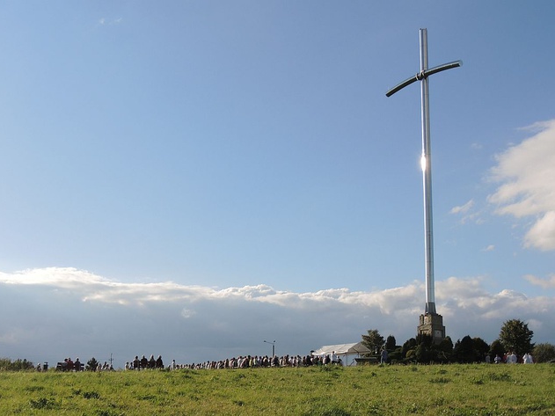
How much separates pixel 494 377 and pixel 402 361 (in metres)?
17.1

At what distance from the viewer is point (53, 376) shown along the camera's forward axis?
35.0 m

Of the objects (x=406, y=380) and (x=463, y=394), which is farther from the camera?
(x=406, y=380)

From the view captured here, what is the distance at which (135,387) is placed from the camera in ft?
102

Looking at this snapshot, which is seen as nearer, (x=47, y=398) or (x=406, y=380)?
(x=47, y=398)

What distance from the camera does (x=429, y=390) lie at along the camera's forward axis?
2973 centimetres

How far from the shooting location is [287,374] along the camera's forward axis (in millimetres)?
37445

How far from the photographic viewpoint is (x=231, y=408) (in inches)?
1035

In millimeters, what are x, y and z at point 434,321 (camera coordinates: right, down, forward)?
(14663, 10580, 56442)

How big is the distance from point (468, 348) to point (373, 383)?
69.8 ft

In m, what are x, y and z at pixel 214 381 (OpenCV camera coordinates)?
(-3.59, 9.81, 33.87)

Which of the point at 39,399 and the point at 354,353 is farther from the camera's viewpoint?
the point at 354,353

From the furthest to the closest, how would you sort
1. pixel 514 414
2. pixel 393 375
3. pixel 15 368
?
1. pixel 15 368
2. pixel 393 375
3. pixel 514 414

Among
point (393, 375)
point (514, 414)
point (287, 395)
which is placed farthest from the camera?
point (393, 375)

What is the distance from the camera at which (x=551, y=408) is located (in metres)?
25.1

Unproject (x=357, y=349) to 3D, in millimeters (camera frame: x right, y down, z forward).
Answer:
(8624, 15284, 65063)

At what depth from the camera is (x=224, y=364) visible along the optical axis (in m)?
55.0

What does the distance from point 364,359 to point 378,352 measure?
60.7ft

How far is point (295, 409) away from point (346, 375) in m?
12.0

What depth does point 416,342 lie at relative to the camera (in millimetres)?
53803

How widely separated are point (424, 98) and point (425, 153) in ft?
22.7

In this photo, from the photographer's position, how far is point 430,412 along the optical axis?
25.1m

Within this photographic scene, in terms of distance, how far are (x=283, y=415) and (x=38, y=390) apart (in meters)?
13.5
